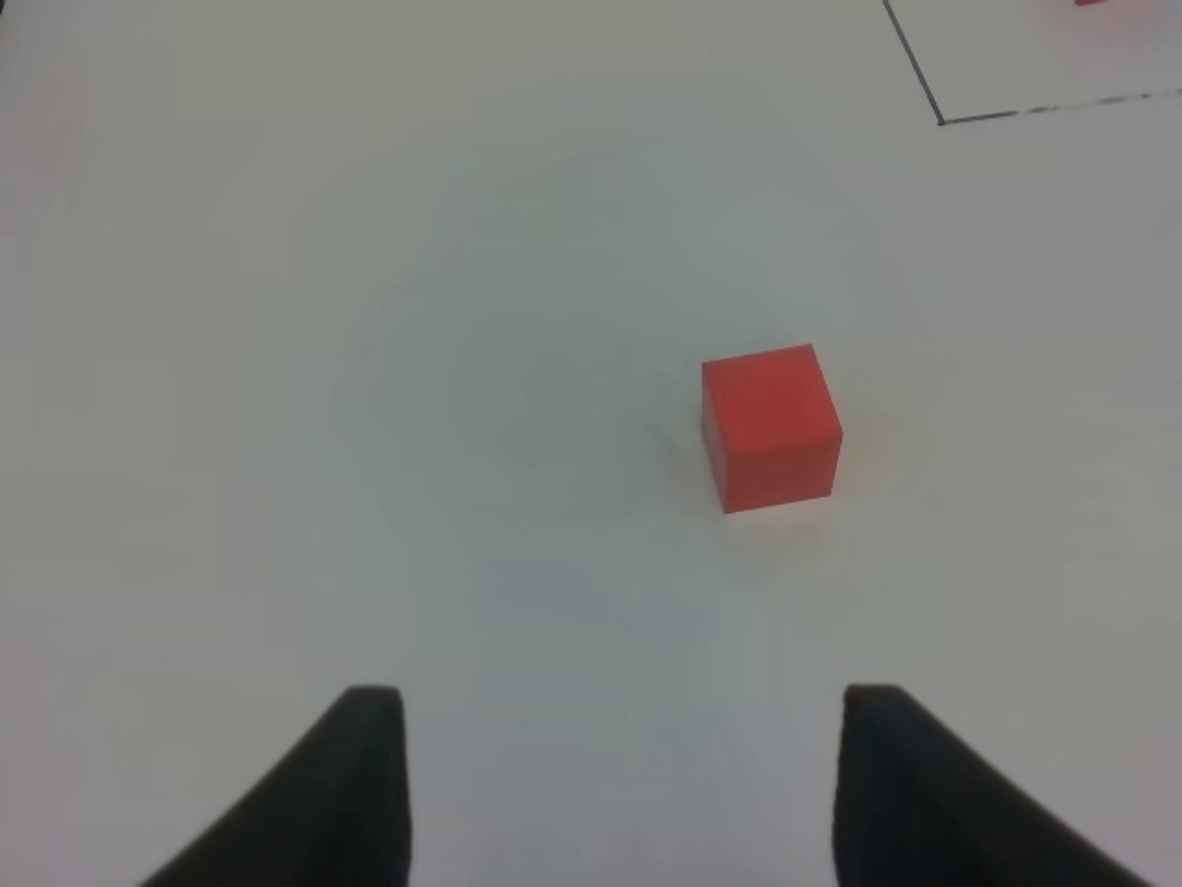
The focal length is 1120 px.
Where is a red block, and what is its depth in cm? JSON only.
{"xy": [771, 425], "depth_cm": 36.3}
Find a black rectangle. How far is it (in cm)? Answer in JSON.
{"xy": [942, 121], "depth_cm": 50.9}
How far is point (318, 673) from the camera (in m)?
0.363
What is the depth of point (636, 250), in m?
0.470
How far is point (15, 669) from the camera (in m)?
0.368
